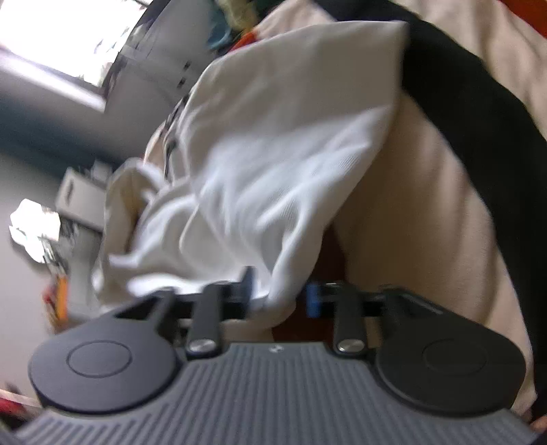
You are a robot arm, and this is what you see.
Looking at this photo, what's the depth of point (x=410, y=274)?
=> Around 15.2 centimetres.
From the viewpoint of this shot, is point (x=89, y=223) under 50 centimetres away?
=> No
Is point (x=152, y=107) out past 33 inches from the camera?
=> Yes
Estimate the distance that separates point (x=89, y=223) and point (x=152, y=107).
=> The distance is about 94.4 centimetres.
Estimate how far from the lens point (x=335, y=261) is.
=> About 19.2 centimetres from the camera.
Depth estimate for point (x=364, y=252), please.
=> Looks like 18.1 centimetres.
